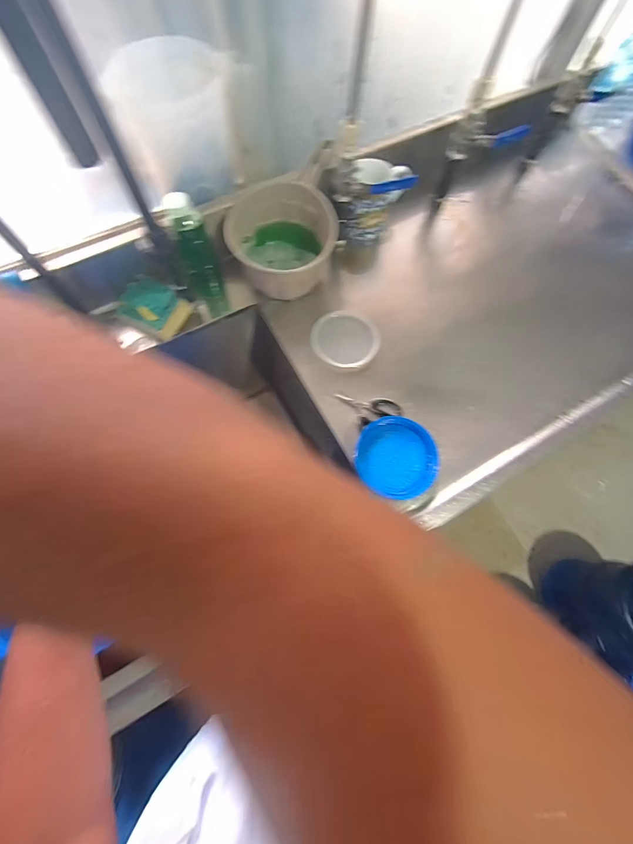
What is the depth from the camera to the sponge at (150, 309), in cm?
57.2
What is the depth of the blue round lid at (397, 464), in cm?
51.5
